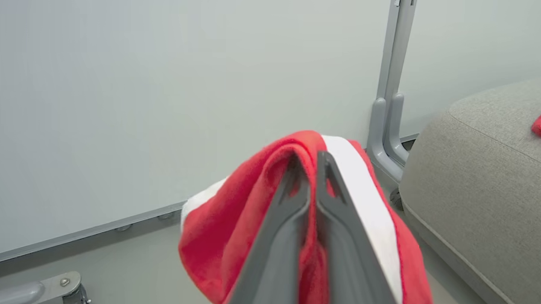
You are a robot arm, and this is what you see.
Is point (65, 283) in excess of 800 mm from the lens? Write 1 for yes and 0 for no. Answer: 0
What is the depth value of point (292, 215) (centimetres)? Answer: It's roughly 7.5 cm from the lens.
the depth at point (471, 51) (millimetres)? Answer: Around 792 mm.
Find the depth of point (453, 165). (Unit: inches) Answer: 18.2 in or so.
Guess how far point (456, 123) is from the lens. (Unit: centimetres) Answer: Its depth is about 47.3 cm.
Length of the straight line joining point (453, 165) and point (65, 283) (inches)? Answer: Straight line: 27.1 in.
